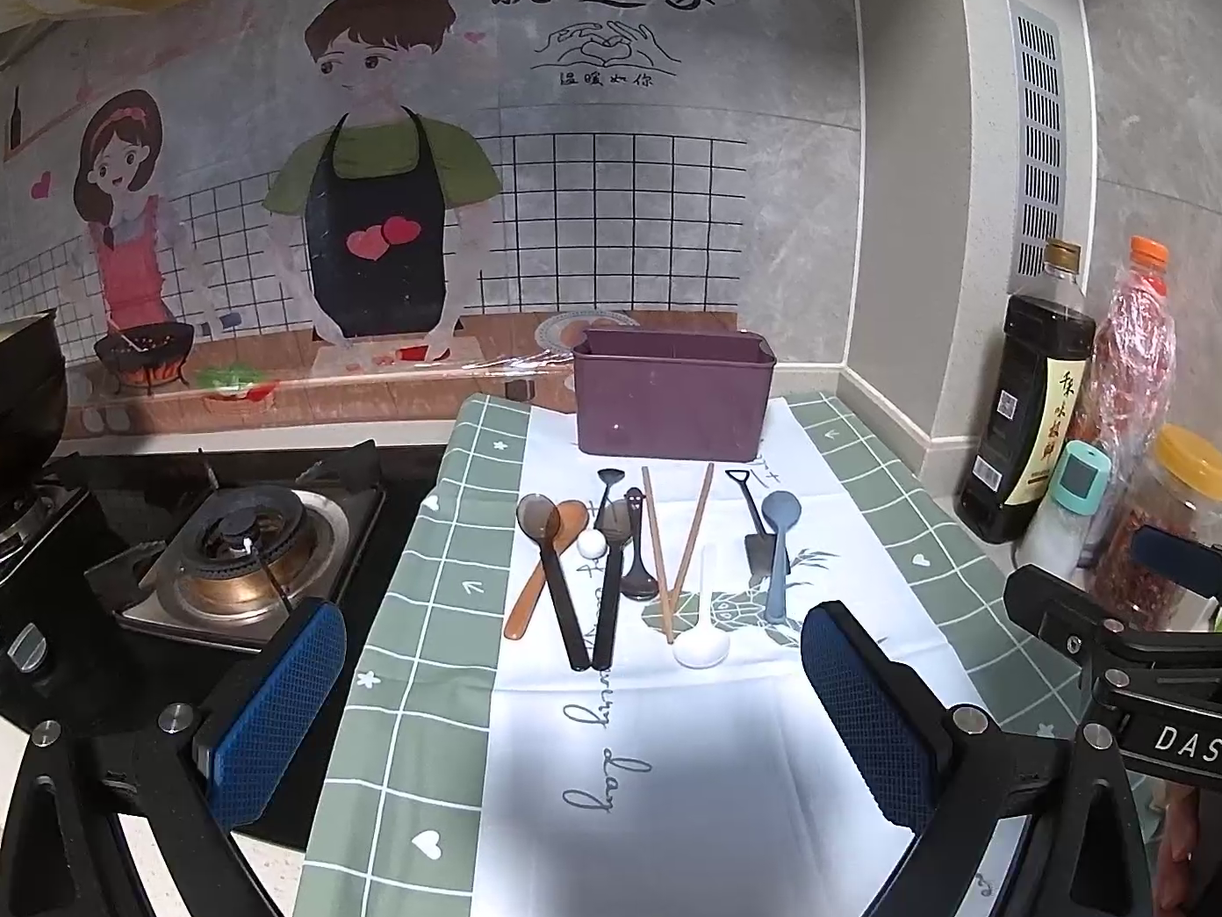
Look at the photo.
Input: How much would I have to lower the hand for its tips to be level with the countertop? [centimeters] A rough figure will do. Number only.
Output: 17
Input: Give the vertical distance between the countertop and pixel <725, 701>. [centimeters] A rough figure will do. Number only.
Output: 0
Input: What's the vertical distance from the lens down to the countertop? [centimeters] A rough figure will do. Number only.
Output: 26
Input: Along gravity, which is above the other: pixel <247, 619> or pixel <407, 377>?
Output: pixel <407, 377>
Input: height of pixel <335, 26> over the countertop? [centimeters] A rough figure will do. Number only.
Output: 46
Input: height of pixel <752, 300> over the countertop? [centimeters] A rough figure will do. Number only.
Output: 13
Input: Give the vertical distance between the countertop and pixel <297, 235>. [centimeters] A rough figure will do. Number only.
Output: 23
